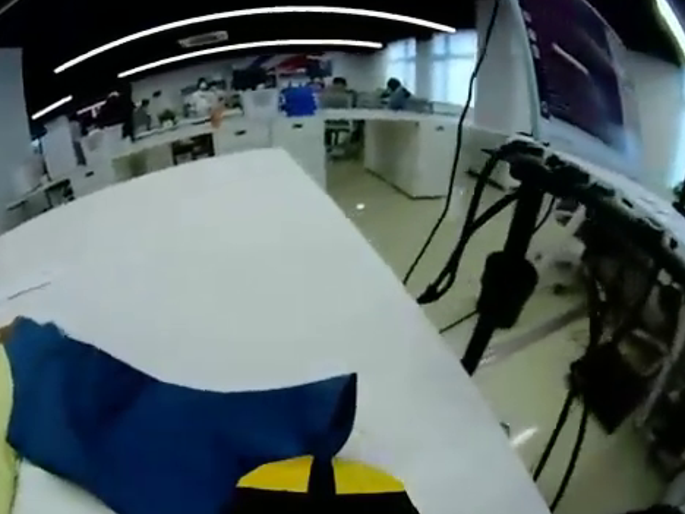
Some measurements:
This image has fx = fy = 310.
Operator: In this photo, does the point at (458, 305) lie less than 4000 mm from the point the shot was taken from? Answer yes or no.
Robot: yes
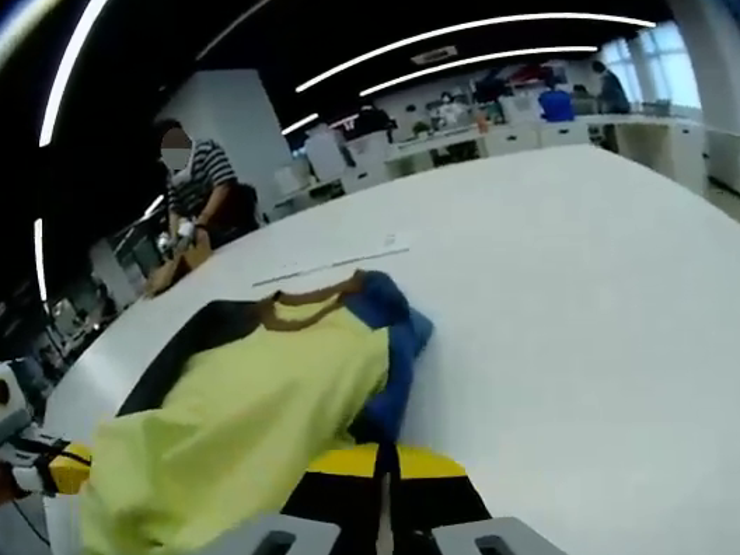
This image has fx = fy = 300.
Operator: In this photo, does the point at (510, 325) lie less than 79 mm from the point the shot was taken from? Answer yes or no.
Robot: no
